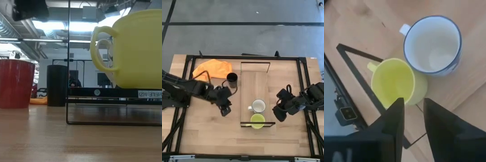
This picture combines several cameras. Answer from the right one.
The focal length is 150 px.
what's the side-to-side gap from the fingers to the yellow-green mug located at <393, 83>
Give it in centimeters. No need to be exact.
3 to the left
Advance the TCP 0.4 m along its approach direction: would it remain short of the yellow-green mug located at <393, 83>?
no
